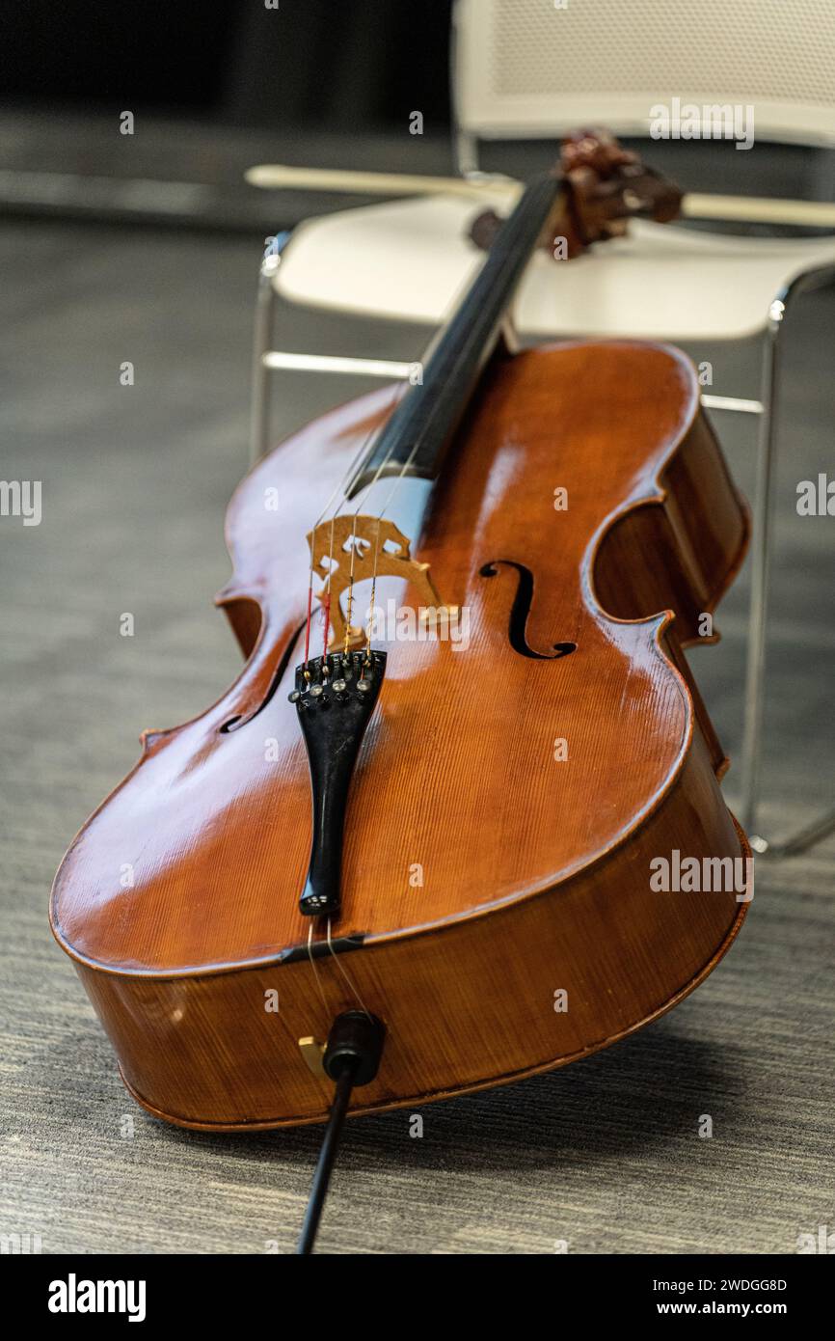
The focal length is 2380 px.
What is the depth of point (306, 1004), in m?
1.447
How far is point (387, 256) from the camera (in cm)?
231.3
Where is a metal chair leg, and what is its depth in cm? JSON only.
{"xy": [263, 347], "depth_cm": 232.8}
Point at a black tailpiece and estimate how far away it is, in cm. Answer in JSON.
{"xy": [333, 756], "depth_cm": 149.8}
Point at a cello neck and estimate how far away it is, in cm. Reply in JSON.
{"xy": [460, 349], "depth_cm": 191.8}
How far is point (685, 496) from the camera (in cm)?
181.7
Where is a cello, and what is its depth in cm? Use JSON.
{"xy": [437, 729], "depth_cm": 151.9}
